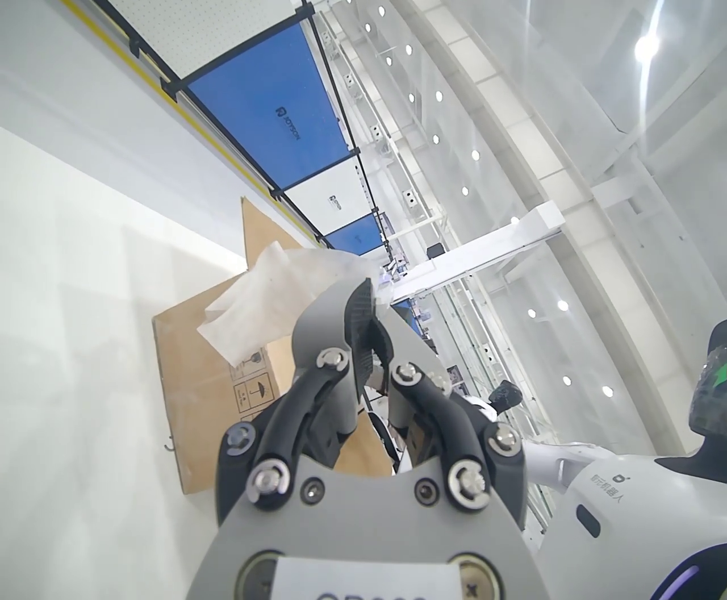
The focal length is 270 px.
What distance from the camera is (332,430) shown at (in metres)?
0.09

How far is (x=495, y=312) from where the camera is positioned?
21.048ft

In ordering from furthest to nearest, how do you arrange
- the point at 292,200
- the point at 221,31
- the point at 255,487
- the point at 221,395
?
1. the point at 292,200
2. the point at 221,31
3. the point at 221,395
4. the point at 255,487

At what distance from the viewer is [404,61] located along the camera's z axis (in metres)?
5.11

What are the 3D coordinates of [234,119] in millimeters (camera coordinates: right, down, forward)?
(-1160, -1528, 2226)

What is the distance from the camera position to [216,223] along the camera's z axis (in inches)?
68.94

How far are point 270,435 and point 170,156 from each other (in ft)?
6.87

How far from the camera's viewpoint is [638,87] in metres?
2.63

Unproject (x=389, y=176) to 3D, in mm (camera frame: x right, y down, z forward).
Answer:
(429, -2830, 6195)

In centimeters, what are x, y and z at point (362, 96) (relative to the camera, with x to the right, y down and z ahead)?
(-19.6, -442.5, 576.1)

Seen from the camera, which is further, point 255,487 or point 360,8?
point 360,8

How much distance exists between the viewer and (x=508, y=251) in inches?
184.30

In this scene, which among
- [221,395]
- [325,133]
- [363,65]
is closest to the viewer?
[221,395]

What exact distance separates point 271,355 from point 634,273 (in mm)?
5118

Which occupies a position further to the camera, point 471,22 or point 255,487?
point 471,22

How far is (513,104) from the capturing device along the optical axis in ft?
14.01

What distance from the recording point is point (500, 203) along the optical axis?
5.14 meters

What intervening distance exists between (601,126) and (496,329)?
13.966ft

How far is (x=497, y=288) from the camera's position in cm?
655.4

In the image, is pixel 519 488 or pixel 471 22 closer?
pixel 519 488

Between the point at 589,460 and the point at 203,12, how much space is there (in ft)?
9.07

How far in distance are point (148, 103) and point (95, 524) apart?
2.22 m

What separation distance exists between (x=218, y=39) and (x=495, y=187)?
4840mm
